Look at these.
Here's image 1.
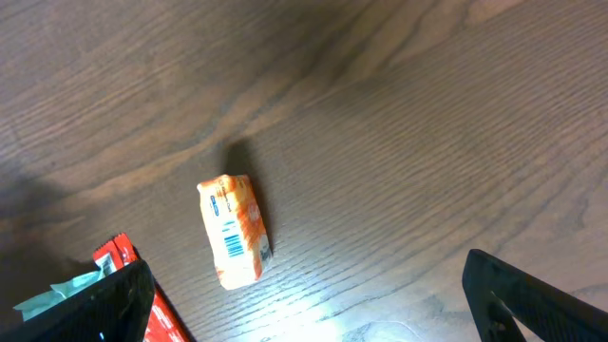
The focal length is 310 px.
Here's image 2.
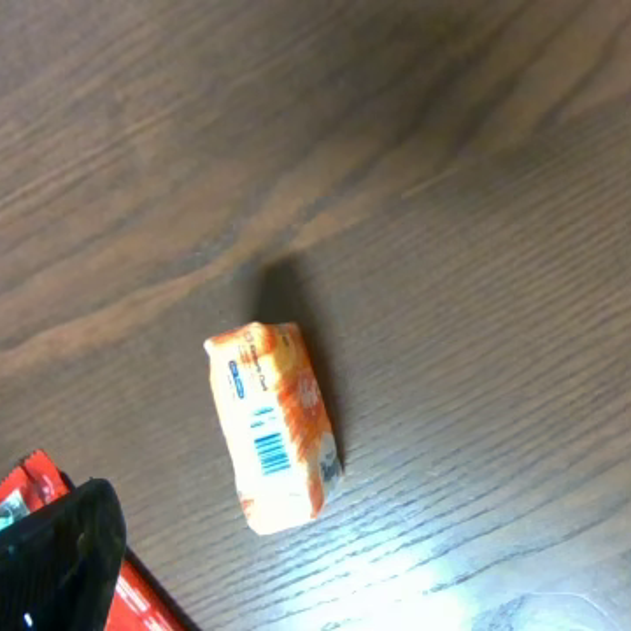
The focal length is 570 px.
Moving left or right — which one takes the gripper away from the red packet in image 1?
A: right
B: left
A: right
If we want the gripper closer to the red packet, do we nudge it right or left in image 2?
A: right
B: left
B: left
